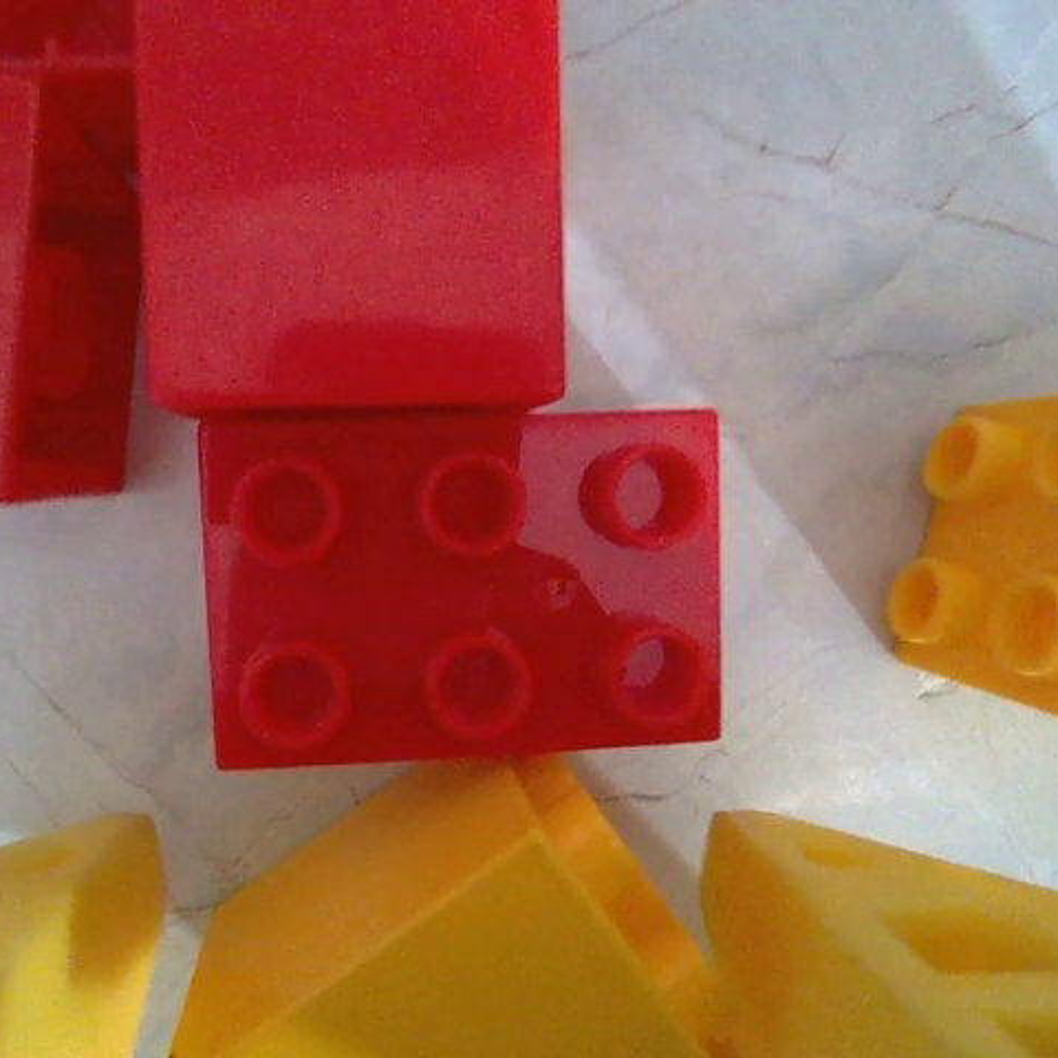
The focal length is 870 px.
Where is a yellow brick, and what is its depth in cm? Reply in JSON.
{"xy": [1017, 605], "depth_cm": 8.1}
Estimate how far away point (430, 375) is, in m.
0.07
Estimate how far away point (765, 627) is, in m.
0.10
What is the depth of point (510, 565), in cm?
7.8
